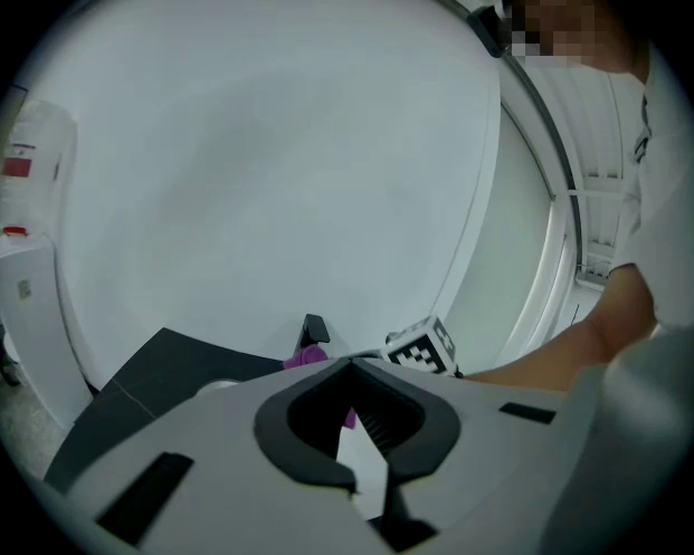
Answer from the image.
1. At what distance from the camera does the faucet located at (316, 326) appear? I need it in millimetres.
It's roughly 357 mm from the lens.
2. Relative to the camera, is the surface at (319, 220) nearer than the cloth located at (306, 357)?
No
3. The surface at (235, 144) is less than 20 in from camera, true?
Yes
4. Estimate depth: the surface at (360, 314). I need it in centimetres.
It's 48.3 cm away.
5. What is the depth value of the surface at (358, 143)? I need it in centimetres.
It's 35.6 cm away.
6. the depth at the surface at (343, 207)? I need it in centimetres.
I'd estimate 39.1 cm.
